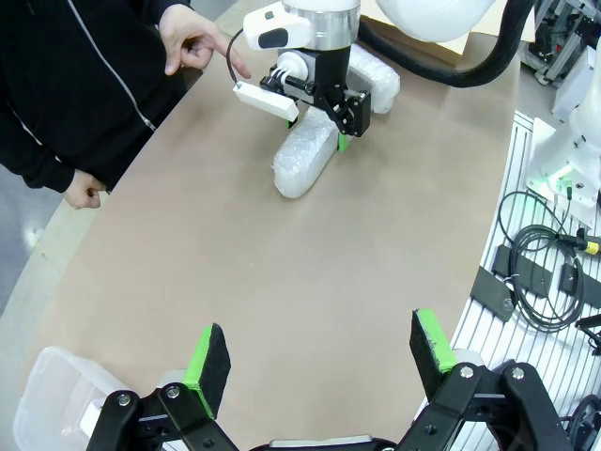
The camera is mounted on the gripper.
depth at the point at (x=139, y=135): 24.1 inches.
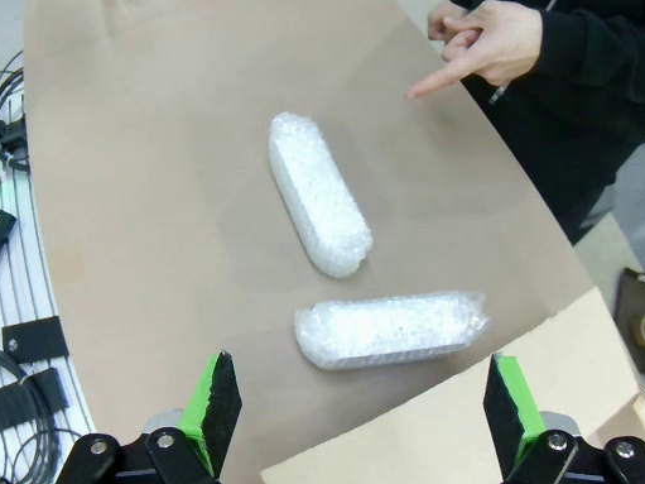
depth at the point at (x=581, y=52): 14.4 inches.
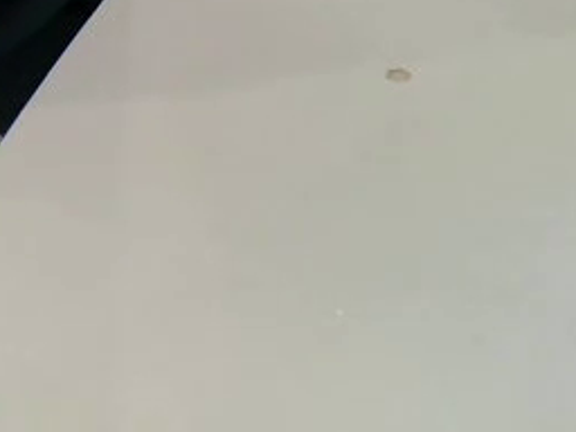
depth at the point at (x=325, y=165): 20.6 inches.
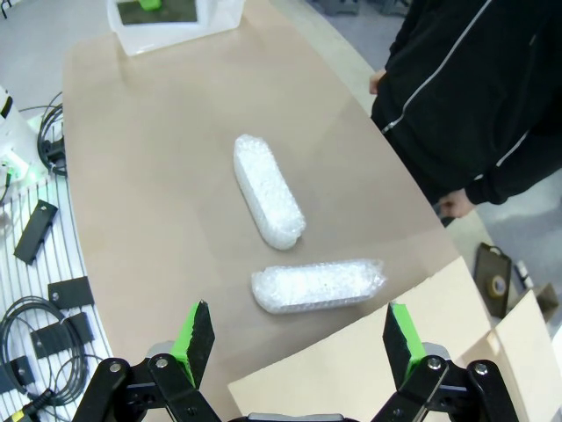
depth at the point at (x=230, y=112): 23.0 inches.
